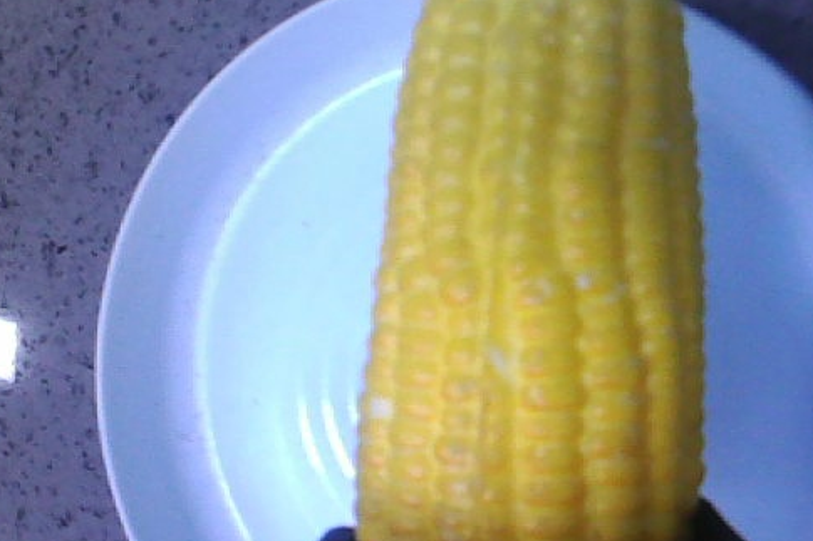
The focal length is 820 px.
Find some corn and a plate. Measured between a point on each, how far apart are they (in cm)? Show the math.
Corn: pixel (528, 478), depth ≈ 9.2 cm
Plate: pixel (235, 312), depth ≈ 20.9 cm
Offset in the image plane ≈ 7.6 cm
Depth offset = 20.9 - 9.2 = 11.7 cm
Straight-line distance = √(offset in the image plane² + depth offset²) = √(7.6² + 11.7²) = 14.0 cm
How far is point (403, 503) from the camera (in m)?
0.10
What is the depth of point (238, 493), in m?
0.21
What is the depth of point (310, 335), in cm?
20.6
